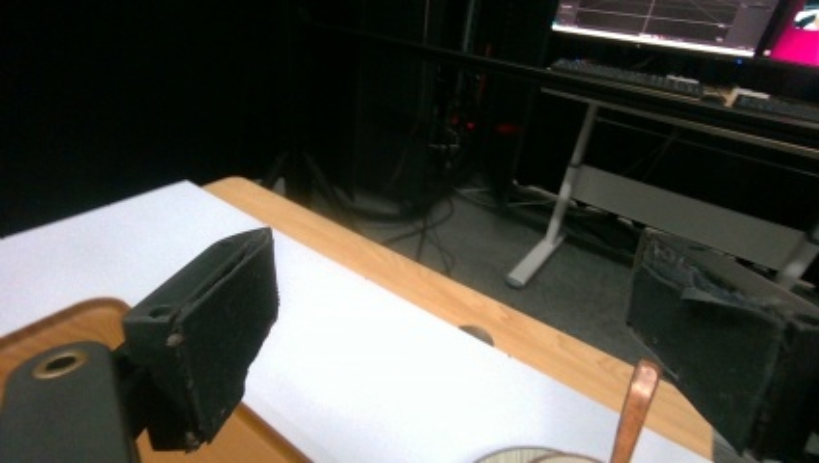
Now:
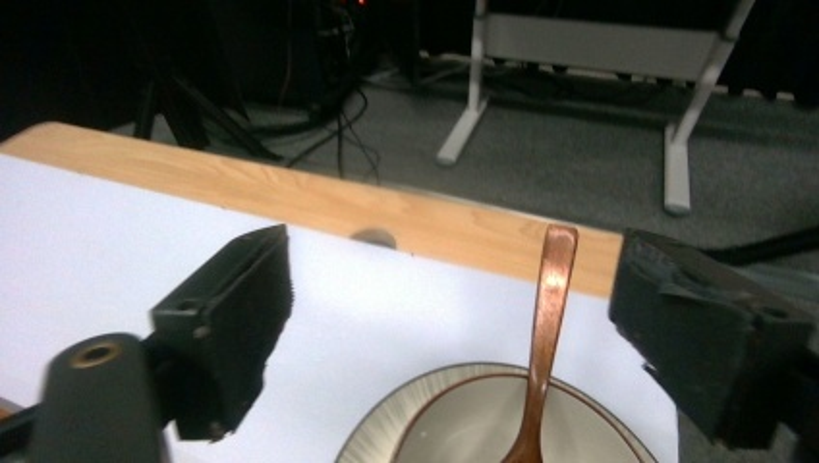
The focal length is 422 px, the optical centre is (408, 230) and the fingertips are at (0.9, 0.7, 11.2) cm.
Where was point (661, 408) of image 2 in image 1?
out of view
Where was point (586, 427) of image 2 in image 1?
out of view
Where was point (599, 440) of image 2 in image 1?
out of view
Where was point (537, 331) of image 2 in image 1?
[621, 431]
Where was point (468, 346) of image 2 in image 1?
[551, 438]
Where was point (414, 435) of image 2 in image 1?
out of view
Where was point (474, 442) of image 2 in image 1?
out of view
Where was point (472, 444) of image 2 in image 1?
out of view
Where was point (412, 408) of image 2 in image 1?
out of view
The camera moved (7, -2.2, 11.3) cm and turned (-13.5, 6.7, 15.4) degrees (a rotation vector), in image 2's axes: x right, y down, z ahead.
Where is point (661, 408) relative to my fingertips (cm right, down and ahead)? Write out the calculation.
Match in image 1: out of view, so can't triangulate
Depth ≈ 26.9 cm
Right of the camera ≈ 16.3 cm
Down from the camera ≈ 11.5 cm
Offset = (right, down, depth) − fingertips = (16.3, 11.5, 26.9) − (0.9, 0.7, 11.2) = (15.4, 10.8, 15.7) cm
If I closed now, would that point be between the fingertips? no
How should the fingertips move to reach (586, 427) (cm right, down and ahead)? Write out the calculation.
Match in image 1: out of view, so can't triangulate
Depth ≈ 19.8 cm
Right of the camera = (x − centre x) × depth / focal length = (586 − 408) × 19.8 / 422 = 8.4 cm
Down from the camera = (y − centre y) × depth / focal length = (427 − 230) × 19.8 / 422 = 9.2 cm
Offset = (right, down, depth) − fingertips = (8.4, 9.2, 19.8) − (0.9, 0.7, 11.2) = (7.5, 8.5, 8.6) cm
If I closed now, would that point be between the fingertips? no
